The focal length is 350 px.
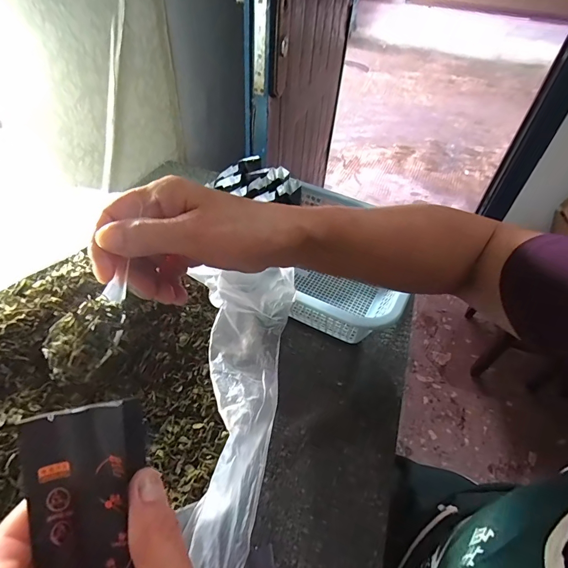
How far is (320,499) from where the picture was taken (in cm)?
35.8

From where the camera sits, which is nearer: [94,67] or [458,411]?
[94,67]

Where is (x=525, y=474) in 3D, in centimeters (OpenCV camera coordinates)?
(75.7, 59.5, 110.7)

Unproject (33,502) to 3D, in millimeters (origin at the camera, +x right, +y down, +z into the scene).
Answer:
(-120, 105, 170)

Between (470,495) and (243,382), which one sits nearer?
(243,382)

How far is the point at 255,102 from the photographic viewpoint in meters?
0.81

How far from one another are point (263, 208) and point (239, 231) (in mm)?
30

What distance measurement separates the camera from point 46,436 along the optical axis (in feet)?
0.57

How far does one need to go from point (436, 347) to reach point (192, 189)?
4.652 feet

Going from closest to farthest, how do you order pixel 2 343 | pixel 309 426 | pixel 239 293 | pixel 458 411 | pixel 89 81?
pixel 2 343, pixel 239 293, pixel 309 426, pixel 89 81, pixel 458 411

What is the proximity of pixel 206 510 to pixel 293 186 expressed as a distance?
17.27 inches

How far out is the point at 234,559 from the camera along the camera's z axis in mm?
228

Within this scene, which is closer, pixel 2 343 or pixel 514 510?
pixel 514 510

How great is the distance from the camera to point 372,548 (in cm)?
33.4

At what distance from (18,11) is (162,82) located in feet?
1.07

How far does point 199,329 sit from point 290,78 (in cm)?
79.2

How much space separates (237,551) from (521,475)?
124.8 centimetres

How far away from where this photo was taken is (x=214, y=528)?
0.23 meters

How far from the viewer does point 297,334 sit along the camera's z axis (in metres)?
0.50

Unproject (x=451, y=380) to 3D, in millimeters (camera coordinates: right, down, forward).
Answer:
(627, 363, 1326)

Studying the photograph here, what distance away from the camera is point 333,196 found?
1.995 feet

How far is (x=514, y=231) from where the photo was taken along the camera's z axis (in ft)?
1.07

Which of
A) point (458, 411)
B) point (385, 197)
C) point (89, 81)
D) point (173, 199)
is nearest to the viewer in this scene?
point (173, 199)
